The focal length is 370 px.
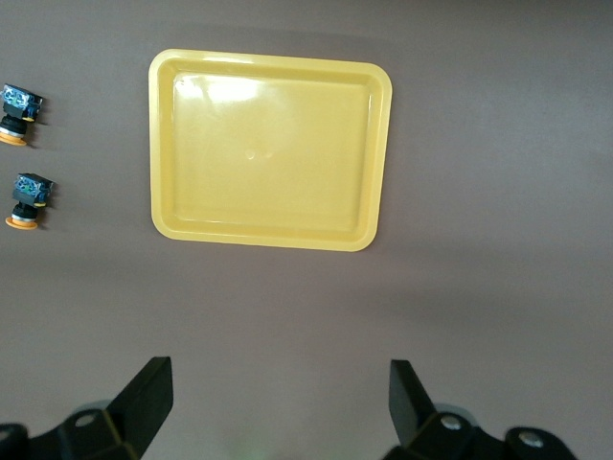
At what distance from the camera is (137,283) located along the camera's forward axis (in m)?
0.60

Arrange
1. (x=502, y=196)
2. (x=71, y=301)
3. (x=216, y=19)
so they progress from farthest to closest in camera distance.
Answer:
(x=71, y=301) → (x=502, y=196) → (x=216, y=19)

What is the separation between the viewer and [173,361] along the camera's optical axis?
62.5cm

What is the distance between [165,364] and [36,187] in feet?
1.77

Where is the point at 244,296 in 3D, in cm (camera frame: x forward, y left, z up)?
(60.0, 10.4, -10.5)

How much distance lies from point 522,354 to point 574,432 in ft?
0.61

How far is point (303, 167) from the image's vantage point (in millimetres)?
560

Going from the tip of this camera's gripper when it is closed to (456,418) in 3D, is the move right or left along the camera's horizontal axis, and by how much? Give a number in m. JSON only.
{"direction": "right", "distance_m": 0.053}

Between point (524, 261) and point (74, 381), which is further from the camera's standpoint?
point (74, 381)

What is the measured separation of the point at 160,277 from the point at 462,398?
0.55 m

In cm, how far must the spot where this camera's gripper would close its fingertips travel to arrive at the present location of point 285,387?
51.5

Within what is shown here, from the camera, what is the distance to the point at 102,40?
20.53 inches

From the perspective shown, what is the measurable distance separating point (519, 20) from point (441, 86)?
5.34 inches

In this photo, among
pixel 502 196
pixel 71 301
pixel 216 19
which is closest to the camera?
pixel 216 19

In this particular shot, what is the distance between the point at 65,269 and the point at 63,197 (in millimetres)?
117

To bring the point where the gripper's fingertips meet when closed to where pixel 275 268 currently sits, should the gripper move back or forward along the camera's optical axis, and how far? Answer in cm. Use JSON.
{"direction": "forward", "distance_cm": 42.7}

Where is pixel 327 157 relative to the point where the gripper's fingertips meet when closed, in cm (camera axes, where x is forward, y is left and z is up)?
(39.2, -3.8, 17.0)

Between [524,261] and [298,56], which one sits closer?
[298,56]

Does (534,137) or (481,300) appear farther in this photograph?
(481,300)

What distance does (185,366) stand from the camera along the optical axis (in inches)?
24.69

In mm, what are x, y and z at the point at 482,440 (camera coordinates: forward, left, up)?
(103, -49, -59)

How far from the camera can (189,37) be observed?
1.708 ft

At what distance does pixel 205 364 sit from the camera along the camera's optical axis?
62.6 cm

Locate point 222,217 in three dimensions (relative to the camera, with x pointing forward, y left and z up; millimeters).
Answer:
(576, 134, 22)

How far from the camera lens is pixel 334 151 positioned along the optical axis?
0.55m

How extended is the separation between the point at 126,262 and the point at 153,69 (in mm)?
296

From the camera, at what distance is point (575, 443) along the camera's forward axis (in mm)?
654
